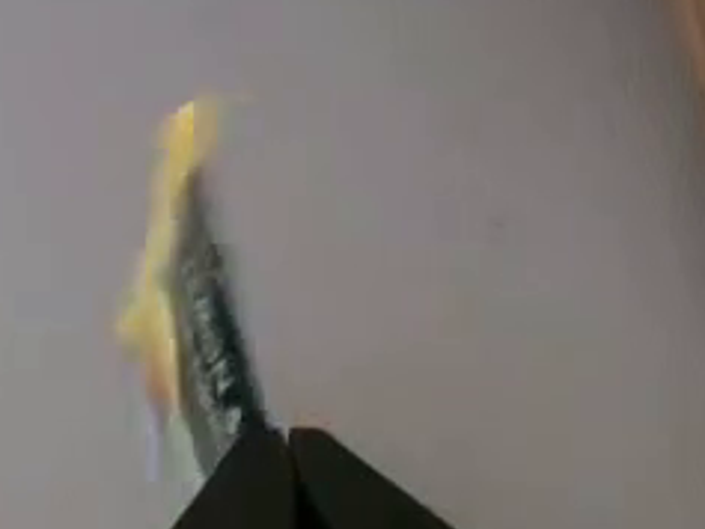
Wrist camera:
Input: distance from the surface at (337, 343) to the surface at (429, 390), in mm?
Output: ~23 millimeters
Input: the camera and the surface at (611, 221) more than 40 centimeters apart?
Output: no
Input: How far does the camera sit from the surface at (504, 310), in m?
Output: ~0.214 meters
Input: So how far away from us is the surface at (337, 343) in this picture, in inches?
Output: ~8.5 inches
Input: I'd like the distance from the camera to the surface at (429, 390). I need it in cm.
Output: ~21.0 centimeters
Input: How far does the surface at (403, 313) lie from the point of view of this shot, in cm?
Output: ~21.7 centimeters
